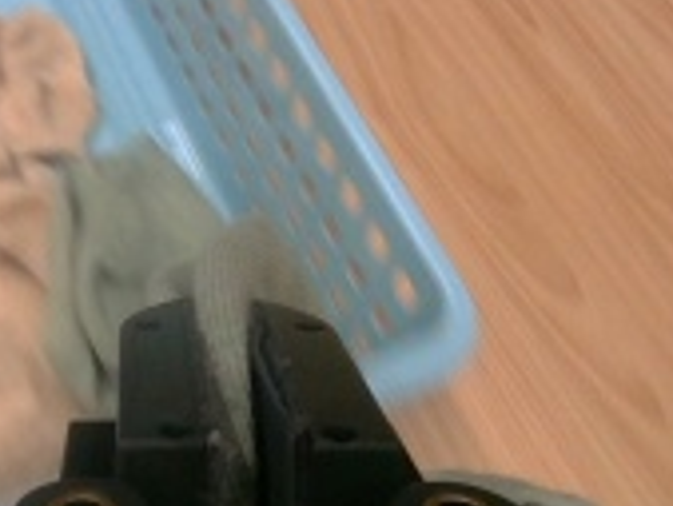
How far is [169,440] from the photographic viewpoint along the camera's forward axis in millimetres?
77

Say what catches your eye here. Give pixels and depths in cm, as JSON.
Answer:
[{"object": "grey-green sock", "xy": [153, 237], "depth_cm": 24.6}]

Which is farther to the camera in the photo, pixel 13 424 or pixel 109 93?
pixel 109 93

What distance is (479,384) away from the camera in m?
0.306

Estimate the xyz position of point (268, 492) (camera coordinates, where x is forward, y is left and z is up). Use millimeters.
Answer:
(83, 7, -23)

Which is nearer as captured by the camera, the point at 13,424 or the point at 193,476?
the point at 193,476

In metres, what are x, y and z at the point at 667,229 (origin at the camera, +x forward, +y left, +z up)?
(0.365, -0.120, 0.007)

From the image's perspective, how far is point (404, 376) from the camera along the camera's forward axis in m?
0.204

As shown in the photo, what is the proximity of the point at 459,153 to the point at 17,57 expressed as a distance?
0.562 ft

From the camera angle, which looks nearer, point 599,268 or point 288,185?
point 288,185

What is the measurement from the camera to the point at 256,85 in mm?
272

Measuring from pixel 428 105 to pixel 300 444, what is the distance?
299mm

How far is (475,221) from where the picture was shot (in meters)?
0.342

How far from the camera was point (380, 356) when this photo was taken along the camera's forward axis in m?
0.207

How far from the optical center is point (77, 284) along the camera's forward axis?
8.66 inches

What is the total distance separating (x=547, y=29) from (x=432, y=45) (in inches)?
2.16

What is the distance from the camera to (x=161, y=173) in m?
0.261
